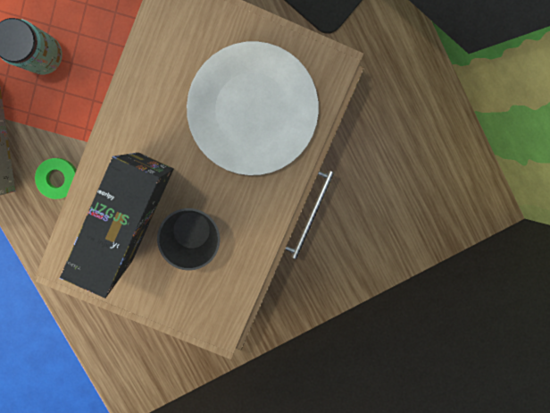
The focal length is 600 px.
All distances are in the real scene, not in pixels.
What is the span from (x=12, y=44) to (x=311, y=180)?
483 millimetres

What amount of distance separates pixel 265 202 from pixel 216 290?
153mm

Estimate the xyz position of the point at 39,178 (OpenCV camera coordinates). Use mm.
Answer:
(-402, -48, 993)

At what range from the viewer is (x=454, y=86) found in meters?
1.060

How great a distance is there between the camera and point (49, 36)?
93.8 cm

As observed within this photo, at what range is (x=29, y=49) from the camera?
2.780ft

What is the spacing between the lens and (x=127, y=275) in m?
0.890

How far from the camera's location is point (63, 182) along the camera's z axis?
1.016m

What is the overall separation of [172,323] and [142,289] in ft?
0.230

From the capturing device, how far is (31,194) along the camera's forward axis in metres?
1.014

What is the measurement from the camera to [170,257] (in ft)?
2.677

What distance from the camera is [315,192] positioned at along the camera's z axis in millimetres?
1059

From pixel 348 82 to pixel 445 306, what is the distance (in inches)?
14.27

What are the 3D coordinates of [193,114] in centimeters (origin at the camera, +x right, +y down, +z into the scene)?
(-11.7, -13.1, 85.2)

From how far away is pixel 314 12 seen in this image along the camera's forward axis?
39.94 inches

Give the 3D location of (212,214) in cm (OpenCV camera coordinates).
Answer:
(-9.3, 1.1, 89.1)
